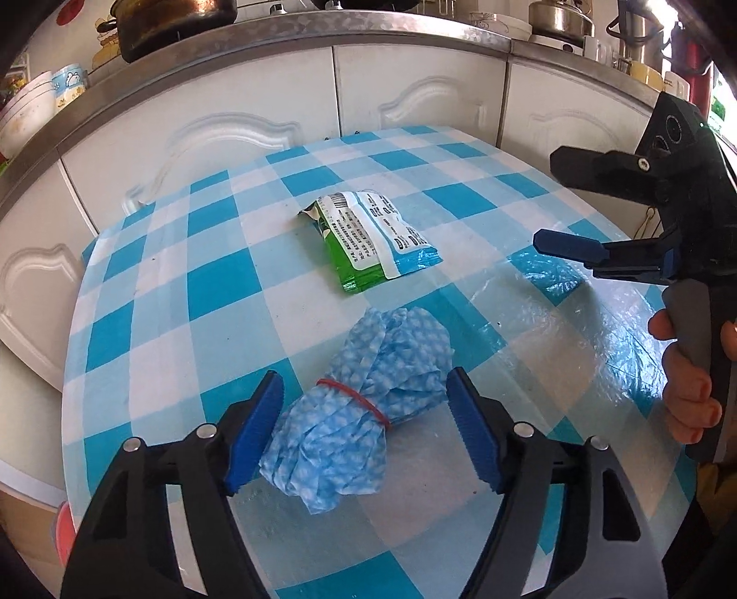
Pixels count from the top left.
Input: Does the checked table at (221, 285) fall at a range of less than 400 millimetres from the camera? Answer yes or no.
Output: Yes
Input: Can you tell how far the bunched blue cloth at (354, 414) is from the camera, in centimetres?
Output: Approximately 9.5 centimetres
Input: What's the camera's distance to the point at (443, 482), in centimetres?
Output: Approximately 10.4 centimetres
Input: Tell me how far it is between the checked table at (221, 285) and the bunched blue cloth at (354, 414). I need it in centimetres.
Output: Approximately 14.4 centimetres
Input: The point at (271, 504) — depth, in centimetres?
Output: Approximately 9.8 centimetres
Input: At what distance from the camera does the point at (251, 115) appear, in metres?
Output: Approximately 0.301 metres
